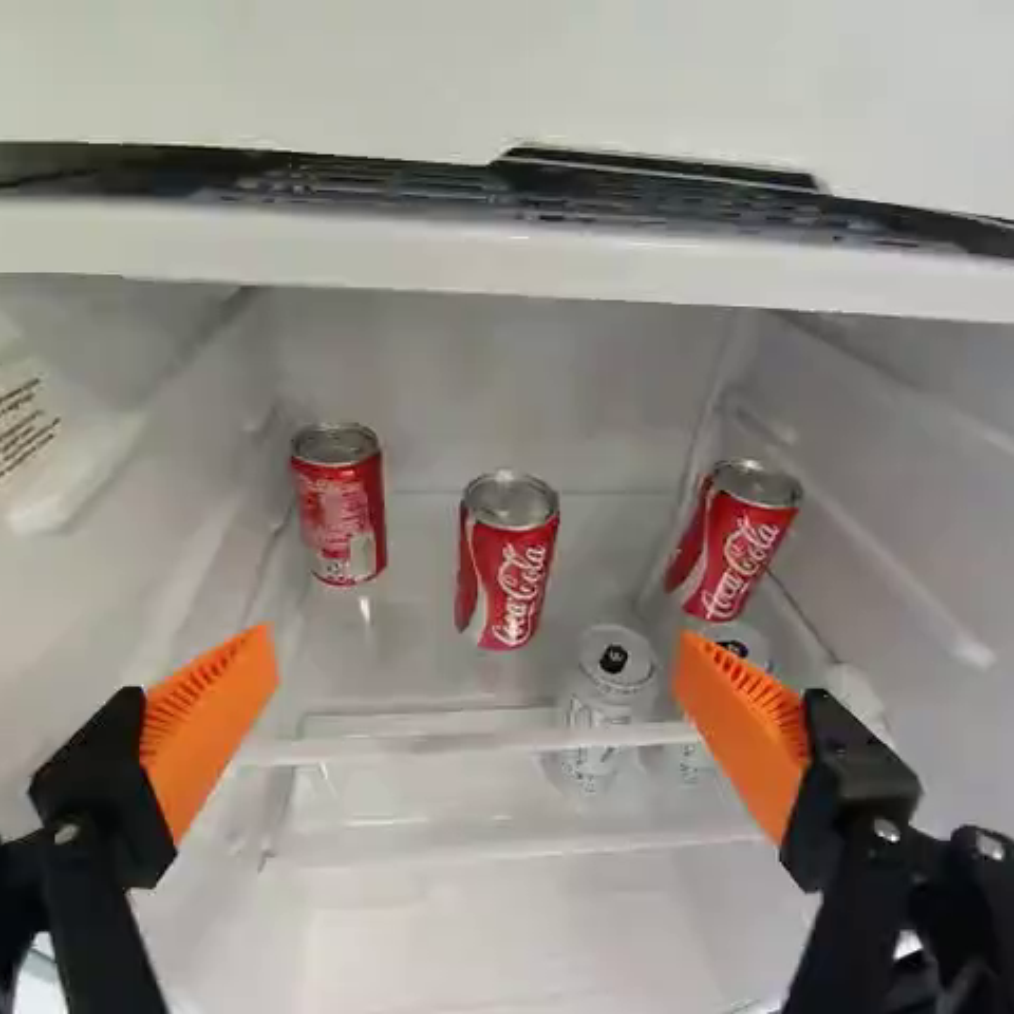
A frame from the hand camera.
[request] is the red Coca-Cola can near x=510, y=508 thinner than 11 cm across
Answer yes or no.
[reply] Yes.
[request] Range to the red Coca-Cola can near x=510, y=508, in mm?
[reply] Approximately 277 mm.
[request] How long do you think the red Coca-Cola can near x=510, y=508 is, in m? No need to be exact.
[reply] Looks like 0.11 m.
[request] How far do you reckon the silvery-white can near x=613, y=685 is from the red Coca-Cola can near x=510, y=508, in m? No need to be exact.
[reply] Best guess: 0.14 m.
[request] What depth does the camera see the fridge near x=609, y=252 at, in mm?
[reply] About 130 mm from the camera.
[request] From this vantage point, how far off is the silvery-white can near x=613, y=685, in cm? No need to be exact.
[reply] I'd estimate 33 cm.
